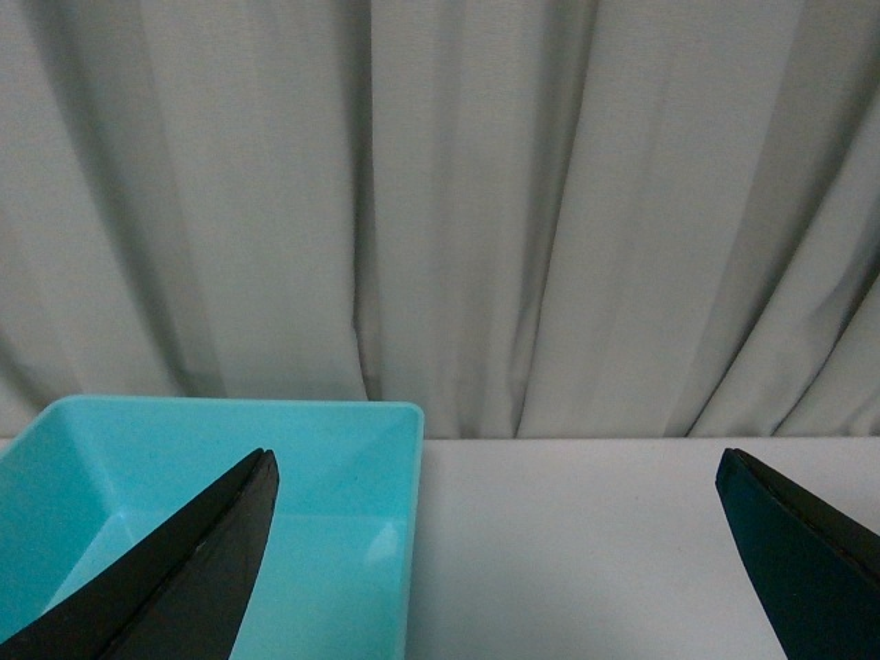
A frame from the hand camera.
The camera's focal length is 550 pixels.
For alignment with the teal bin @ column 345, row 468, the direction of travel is left.
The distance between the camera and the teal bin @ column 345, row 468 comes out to 379 millimetres.
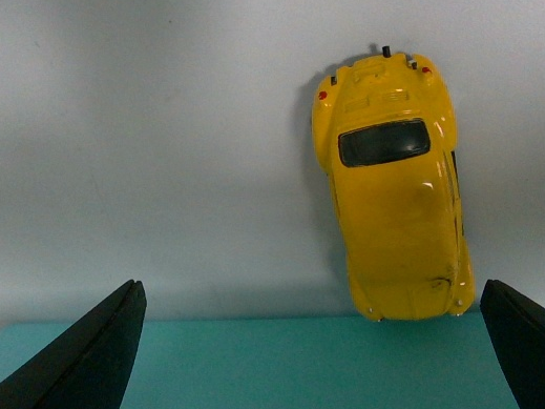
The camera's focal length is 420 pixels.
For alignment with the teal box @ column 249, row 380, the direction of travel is left.
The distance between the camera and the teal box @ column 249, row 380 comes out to 167 millimetres.
